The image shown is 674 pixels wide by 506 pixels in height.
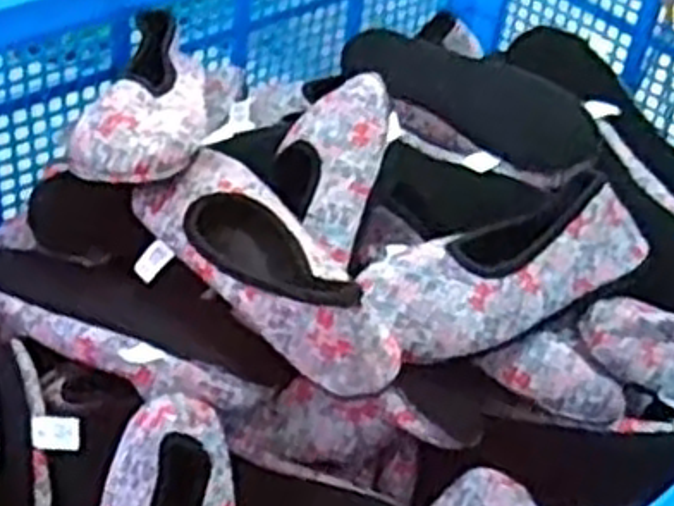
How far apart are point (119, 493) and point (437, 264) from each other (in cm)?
27.9

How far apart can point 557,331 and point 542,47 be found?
0.345m

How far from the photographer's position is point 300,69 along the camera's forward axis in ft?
3.862

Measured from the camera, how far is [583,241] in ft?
2.892

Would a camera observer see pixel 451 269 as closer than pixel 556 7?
Yes

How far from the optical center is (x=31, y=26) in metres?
0.942

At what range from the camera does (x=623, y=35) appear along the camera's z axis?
48.63 inches

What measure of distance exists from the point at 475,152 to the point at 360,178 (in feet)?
0.522

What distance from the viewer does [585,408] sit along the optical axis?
841 millimetres

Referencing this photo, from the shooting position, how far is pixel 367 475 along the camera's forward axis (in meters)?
0.849

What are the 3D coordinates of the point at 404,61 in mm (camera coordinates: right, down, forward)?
(64, -180, 1059)

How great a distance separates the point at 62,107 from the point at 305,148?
9.23 inches

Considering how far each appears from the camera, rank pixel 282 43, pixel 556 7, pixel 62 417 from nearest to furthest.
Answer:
pixel 62 417
pixel 282 43
pixel 556 7

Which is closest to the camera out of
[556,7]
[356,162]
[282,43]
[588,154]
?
[356,162]

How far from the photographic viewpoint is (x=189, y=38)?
1.061 meters

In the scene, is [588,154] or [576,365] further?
[588,154]

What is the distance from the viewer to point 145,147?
0.806 metres

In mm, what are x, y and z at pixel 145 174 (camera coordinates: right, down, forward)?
(-137, -56, 802)

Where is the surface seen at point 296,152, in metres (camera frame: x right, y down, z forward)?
(-0.033, -0.083, 0.927)

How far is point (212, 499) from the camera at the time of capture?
2.385 feet

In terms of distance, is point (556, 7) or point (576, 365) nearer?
point (576, 365)

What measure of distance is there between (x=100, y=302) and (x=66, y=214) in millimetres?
72
